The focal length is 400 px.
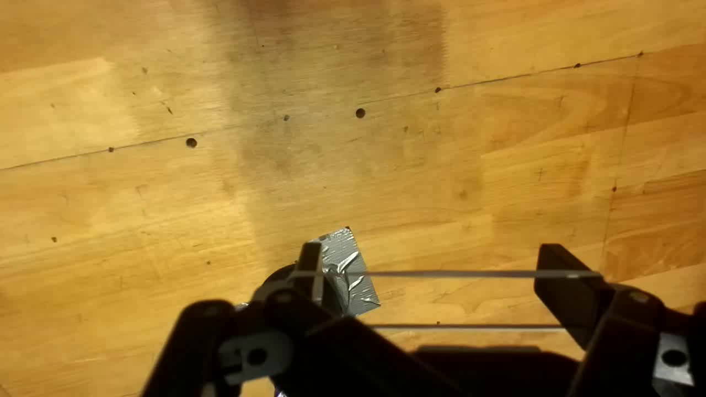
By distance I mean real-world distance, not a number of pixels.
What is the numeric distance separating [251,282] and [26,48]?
289mm

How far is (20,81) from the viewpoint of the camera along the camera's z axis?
0.33 metres

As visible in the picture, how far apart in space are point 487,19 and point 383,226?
9.03 inches

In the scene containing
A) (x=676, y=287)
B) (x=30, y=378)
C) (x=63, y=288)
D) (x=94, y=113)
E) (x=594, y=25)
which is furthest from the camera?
(x=676, y=287)

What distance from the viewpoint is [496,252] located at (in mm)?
496

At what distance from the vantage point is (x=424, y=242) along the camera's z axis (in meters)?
0.47

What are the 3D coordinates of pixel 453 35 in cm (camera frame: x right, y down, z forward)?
(9.0, -15.2, 37.0)

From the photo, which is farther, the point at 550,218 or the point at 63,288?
the point at 550,218

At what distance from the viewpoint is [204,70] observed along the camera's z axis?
34.8 cm

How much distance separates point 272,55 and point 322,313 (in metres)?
0.30

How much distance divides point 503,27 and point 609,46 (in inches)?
4.59

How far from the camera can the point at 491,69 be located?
0.39 m

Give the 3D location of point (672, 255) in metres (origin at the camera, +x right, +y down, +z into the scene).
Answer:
(0.431, 0.074, 0.551)

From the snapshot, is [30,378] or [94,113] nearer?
[94,113]

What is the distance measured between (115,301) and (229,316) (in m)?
0.41

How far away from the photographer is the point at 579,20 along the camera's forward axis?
38.4 cm

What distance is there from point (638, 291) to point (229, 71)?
333mm

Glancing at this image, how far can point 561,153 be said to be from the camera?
0.45m

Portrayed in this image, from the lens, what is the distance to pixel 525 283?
0.53 metres

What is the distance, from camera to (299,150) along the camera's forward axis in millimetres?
395

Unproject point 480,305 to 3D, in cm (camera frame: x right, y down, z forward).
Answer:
(16.4, 13.9, 53.3)

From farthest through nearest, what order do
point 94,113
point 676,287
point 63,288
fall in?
point 676,287 > point 63,288 > point 94,113

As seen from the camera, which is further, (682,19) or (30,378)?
(30,378)
